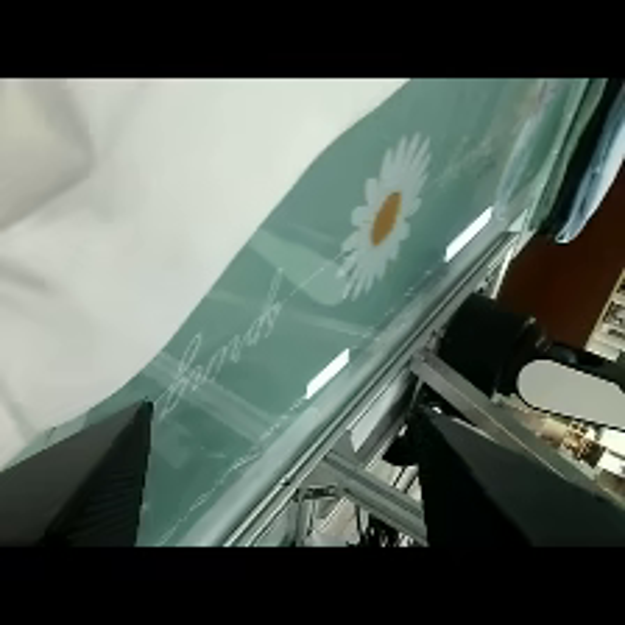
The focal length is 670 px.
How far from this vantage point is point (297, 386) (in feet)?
1.525

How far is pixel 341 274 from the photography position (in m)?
0.444

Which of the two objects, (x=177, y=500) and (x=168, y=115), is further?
(x=177, y=500)

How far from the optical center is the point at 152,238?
0.260 m

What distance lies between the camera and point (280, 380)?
435 mm

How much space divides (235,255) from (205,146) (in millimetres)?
70

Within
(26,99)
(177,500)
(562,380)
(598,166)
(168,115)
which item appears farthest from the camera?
(598,166)

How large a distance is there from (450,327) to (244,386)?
1.258 feet

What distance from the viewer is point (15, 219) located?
0.664 ft

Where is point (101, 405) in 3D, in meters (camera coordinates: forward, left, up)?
(0.282, 0.080, -0.035)

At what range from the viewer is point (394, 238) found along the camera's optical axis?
0.499 metres

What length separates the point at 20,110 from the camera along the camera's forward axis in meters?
0.187

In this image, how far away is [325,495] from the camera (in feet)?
1.812

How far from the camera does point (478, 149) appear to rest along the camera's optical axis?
0.576 m

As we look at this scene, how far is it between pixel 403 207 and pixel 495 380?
281mm

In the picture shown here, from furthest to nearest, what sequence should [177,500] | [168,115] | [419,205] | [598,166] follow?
[598,166], [419,205], [177,500], [168,115]

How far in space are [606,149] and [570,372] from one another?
402 millimetres

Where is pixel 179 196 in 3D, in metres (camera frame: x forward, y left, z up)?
(0.263, 0.044, 0.050)

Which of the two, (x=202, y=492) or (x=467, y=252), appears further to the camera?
(x=467, y=252)

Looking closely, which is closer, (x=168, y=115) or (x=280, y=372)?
(x=168, y=115)

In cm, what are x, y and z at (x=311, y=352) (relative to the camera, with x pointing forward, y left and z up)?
(46.0, -1.4, -2.1)

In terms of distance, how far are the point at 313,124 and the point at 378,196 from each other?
122mm

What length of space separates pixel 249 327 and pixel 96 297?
0.424ft
